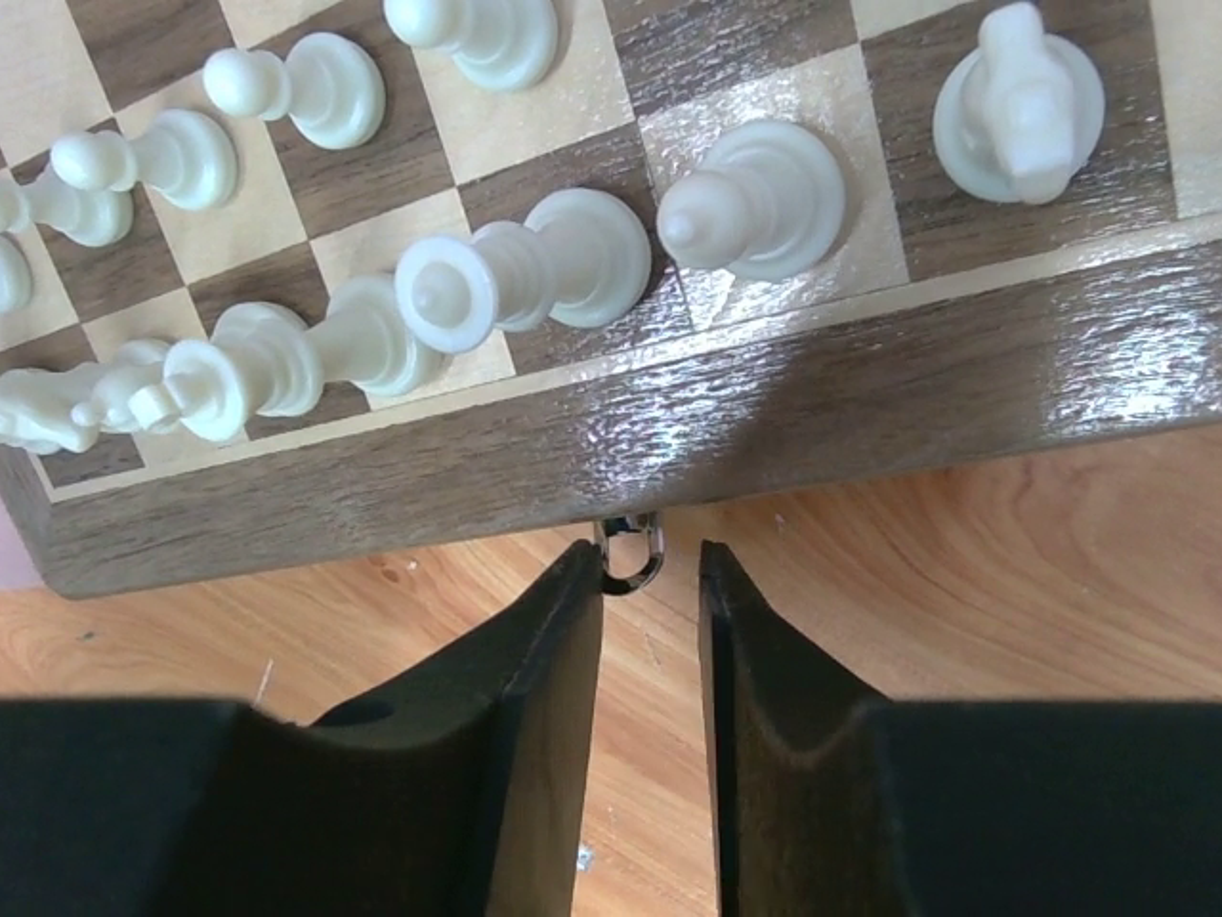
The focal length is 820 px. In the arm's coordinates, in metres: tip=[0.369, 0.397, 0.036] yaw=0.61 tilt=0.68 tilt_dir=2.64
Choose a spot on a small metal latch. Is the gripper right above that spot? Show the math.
Small metal latch: pixel (632, 554)
Where the gripper would land: (670, 542)
Offset right in the image ≈ -0.008 m
Offset up in the image ≈ -0.003 m
Image right, in the arm's axes = (cos(yaw), sin(yaw)) = (cos(0.61), sin(0.61)) = (0.820, 0.573)
Image up, in the arm's axes = (-sin(yaw), cos(yaw)) = (-0.573, 0.820)
Move = offset right × image right + offset up × image up = -0.008 × (0.820, 0.573) + (-0.003) × (-0.573, 0.820) = (-0.005, -0.007) m
Target = tip + move = (0.369, 0.397) + (-0.005, -0.007) = (0.364, 0.390) m
Length of the move = √((-0.005)² + (-0.007)²) = 0.009 m
Lined up (within 0.02 m)? 0.009 < 0.02, so yes
